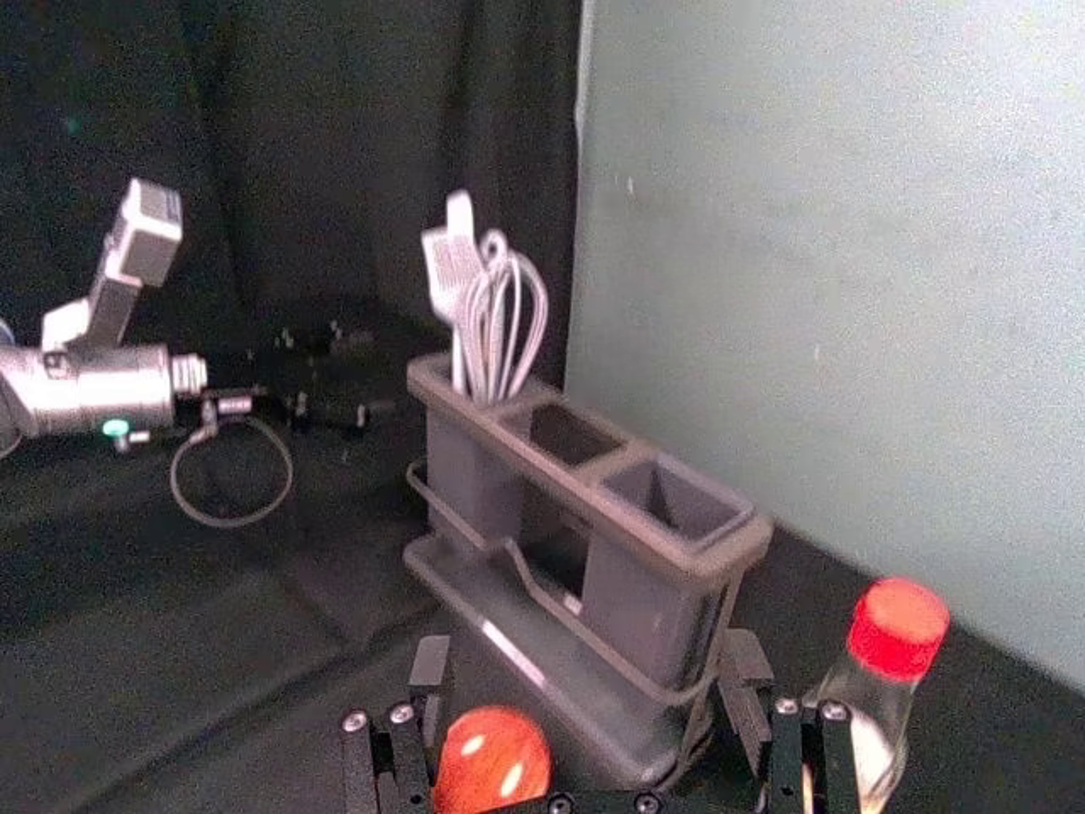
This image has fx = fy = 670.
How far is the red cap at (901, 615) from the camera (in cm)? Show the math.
Physical span: about 3.8 cm
Edge pixels: (878, 672), (915, 583)
Span in the image = sqrt((915 - 878)^2 + (672 - 583)^2) = 96 px
Depth = focal length * physical span / span in the image = 670 * 3.8 / 96 = 26.5 cm
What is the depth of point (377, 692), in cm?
39.6
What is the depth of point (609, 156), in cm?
95.8
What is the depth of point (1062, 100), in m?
0.590
